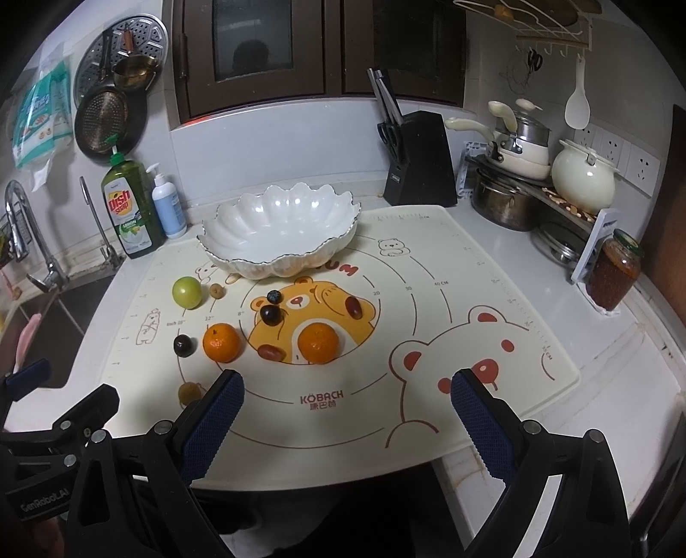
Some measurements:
Prompt: If x increases rightward in the image, is the image x of the orange at pixel (317, 341) minus the image x of the green fruit at pixel (187, 291) positive or negative?
Response: positive

Prompt: Sweeping across the picture rightward, which of the orange at pixel (317, 341) or the green fruit at pixel (187, 291) gets touched last?
Response: the orange

